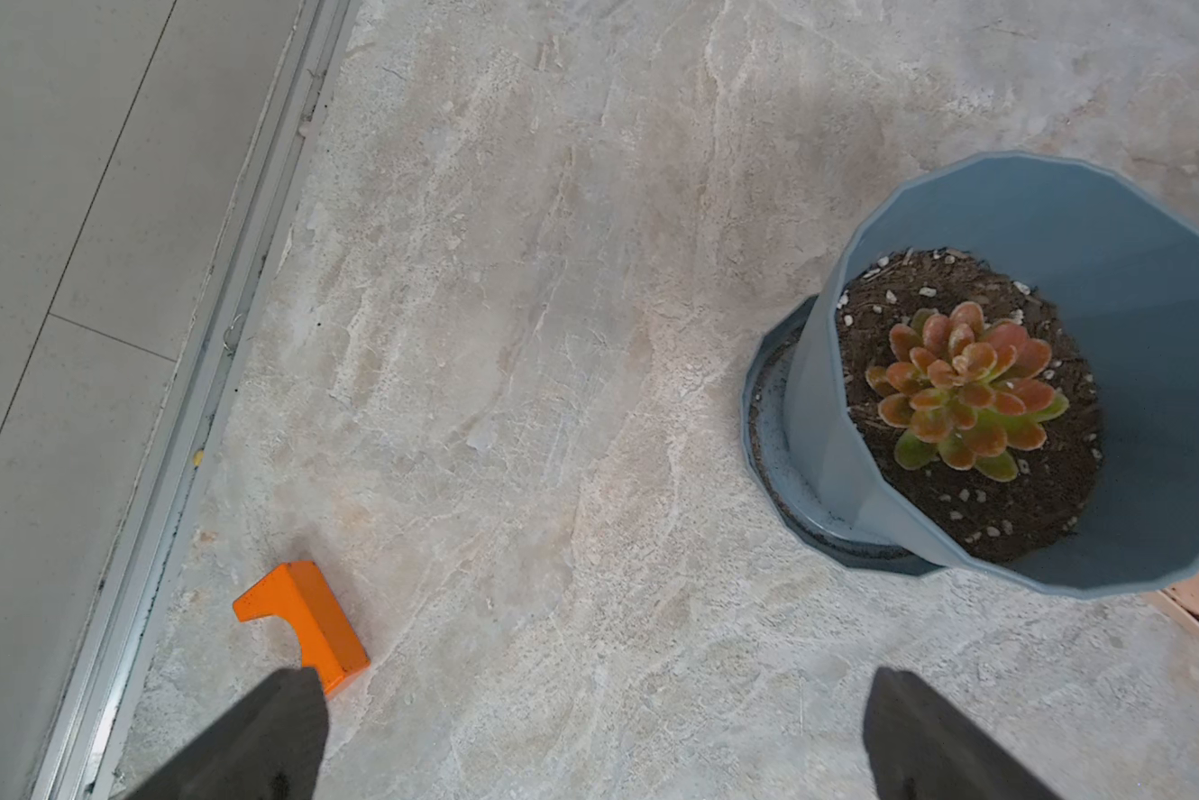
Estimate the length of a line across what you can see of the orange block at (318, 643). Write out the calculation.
Physical span ~ 6.0 cm
Opposite edges: (265, 576), (349, 681)
Apparent span = sqrt((349 - 265)**2 + (681 - 576)**2) = 134 px
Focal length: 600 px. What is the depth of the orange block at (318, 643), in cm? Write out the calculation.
Depth = focal length * physical span / apparent span = 600 * 6.0 / 134 = 26.9 cm
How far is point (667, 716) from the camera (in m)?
0.287
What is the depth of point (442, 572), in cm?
30.8
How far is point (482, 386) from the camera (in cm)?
33.2
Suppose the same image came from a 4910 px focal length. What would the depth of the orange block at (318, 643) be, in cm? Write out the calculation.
Depth = focal length * physical span / apparent span = 4910 * 6.0 / 134 = 219.9 cm
